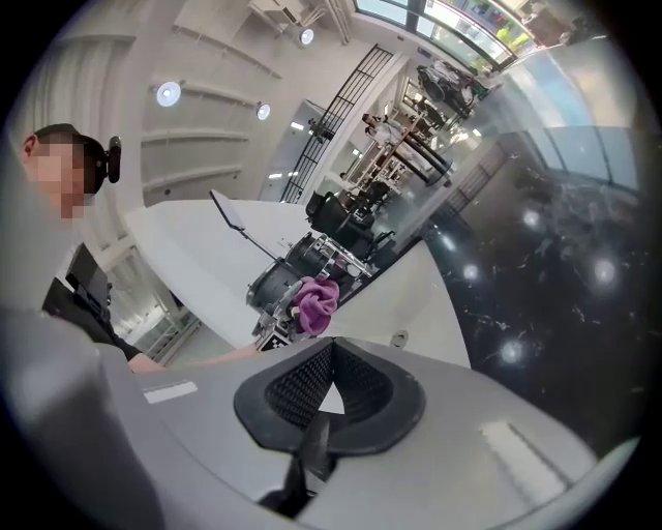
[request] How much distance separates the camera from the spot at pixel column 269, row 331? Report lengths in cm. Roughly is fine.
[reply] Roughly 28 cm.
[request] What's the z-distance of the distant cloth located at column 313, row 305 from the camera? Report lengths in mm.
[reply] Depth: 302 mm.
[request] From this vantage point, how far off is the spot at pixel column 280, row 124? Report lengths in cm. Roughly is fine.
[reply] I'd estimate 404 cm.
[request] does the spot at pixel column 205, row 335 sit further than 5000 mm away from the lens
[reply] no
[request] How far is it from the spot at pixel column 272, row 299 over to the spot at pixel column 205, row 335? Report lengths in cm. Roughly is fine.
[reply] Straight line: 287 cm.
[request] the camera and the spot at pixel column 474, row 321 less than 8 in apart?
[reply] yes
